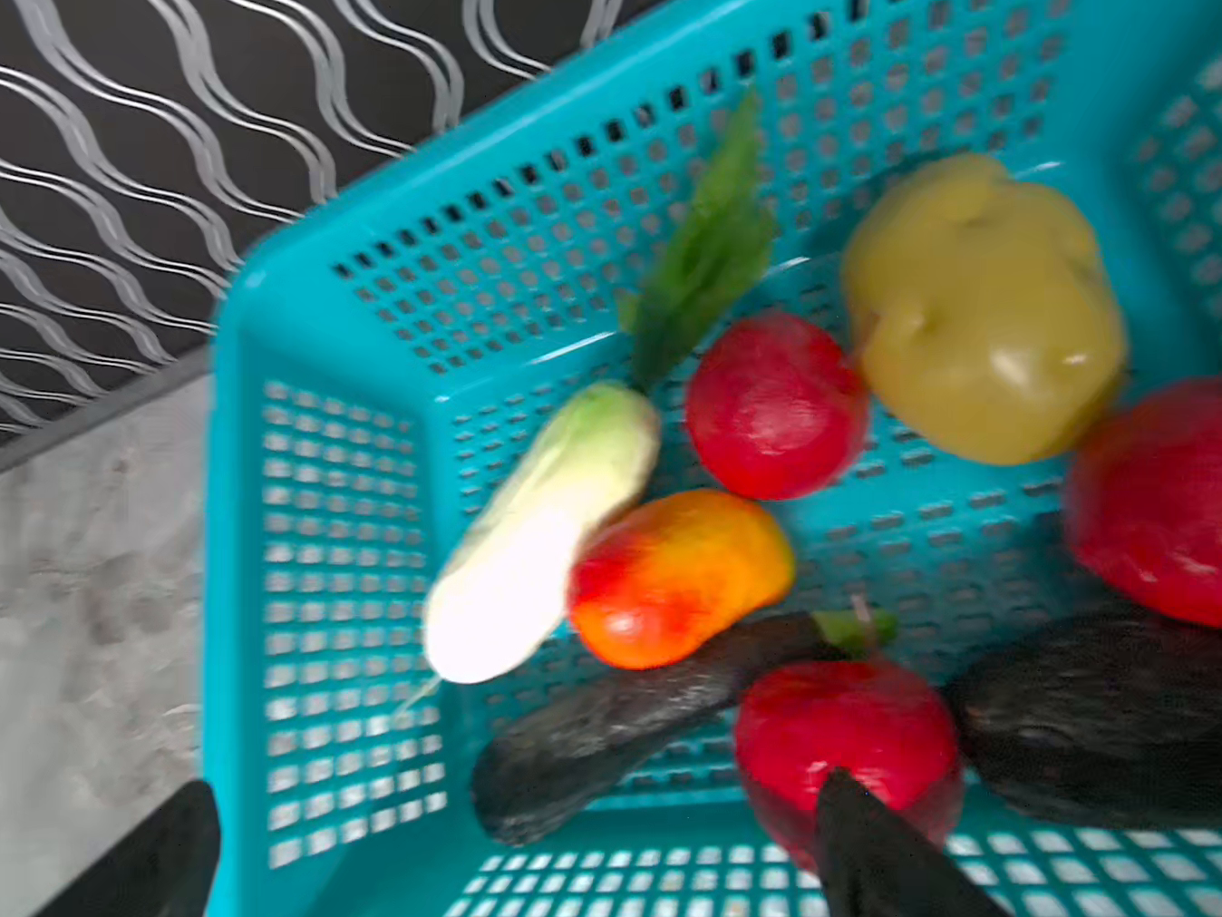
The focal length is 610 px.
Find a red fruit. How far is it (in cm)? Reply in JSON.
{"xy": [778, 402], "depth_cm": 19.0}
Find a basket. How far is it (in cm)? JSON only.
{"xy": [1195, 81], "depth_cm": 17.6}
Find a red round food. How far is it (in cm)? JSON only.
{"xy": [826, 716], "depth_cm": 16.6}
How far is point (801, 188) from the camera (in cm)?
22.9
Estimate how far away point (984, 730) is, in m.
0.16
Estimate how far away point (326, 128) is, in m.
0.31
